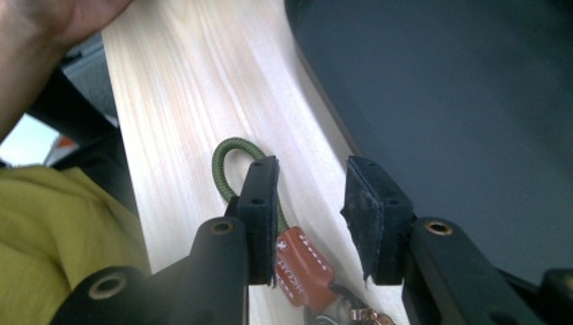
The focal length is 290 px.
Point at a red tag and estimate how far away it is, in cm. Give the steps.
Location: (304, 272)
Opposite edges: (281, 287), (322, 256)
Size in pixels = √((322 - 281)² + (287 - 256)²) = 51 px
Real size ≈ 2.6 cm
Distance from the camera = focal length × real size / size in pixels = 290 × 2.6 / 51 = 14.8 cm
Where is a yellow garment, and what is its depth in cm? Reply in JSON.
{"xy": [70, 233], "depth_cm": 22.6}
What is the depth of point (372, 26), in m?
0.188
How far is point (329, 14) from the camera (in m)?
0.199
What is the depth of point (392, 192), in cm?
7.7
